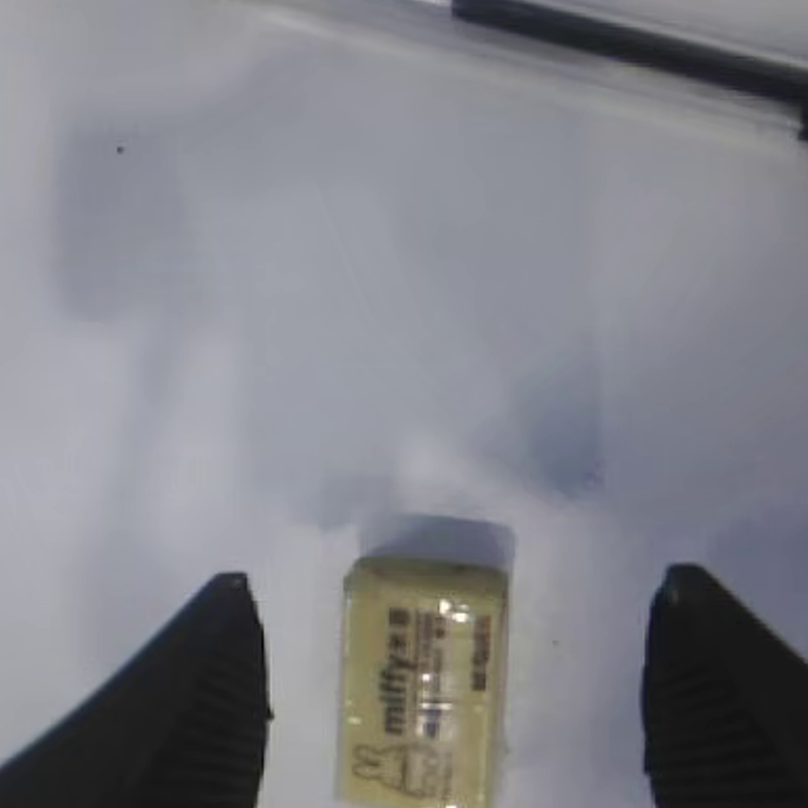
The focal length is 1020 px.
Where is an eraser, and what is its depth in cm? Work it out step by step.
Position in the image: (421, 683)
Edge pixels: (344, 684), (500, 691)
Apparent size = √((500 − 344)² + (691 − 684)²) = 156 px
Actual size ≈ 2.1 cm
Depth = focal length × actual size / apparent size = 1020 × 2.1 / 156 = 13.7 cm
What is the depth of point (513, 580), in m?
0.145
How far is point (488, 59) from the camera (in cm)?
13.4
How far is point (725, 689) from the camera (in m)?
0.089
